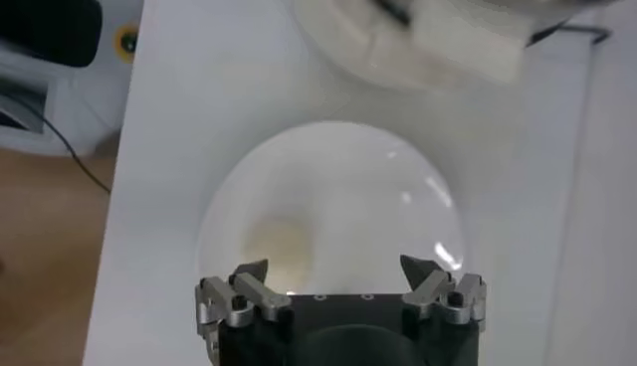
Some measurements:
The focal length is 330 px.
point column 163, row 129 vs point column 494, row 46 farther ... point column 163, row 129
closer to viewer point column 494, row 48 vs the plate at column 398, row 199 ... point column 494, row 48
point column 302, row 251 compared to point column 323, row 317, nearer ... point column 323, row 317
